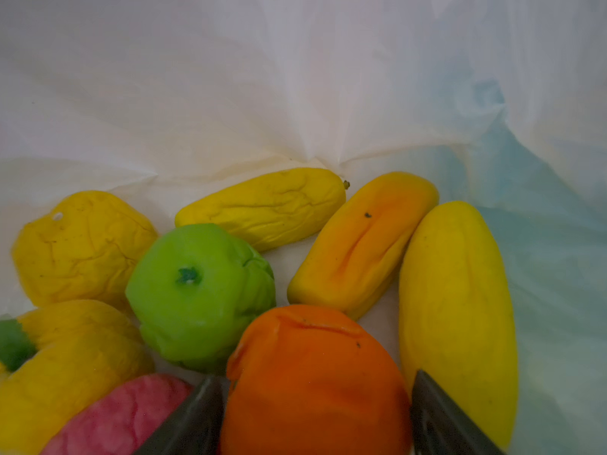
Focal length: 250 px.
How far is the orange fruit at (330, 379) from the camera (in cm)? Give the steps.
True span ≈ 6.0 cm
Edges: (229, 379), (403, 379)
Span in the image = 403 - 229 = 174 px
Distance from the camera = focal length · true span / span in the image = 250 · 6.0 / 174 = 8.6 cm
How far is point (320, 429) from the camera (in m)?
0.07
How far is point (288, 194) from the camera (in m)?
0.17
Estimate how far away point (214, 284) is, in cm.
11.1
